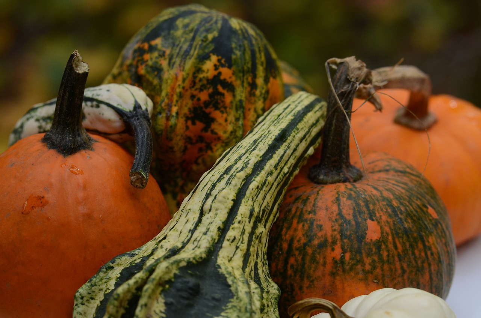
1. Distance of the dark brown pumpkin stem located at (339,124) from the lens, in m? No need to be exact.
Approximately 0.36 meters.
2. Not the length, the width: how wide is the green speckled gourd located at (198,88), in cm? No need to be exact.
Approximately 10 centimeters.
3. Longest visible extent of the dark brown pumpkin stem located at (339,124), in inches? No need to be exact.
Approximately 3 inches.
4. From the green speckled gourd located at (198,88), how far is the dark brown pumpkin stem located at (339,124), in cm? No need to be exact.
Approximately 8 centimeters.
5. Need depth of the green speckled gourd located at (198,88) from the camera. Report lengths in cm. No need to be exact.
Approximately 38 centimeters.
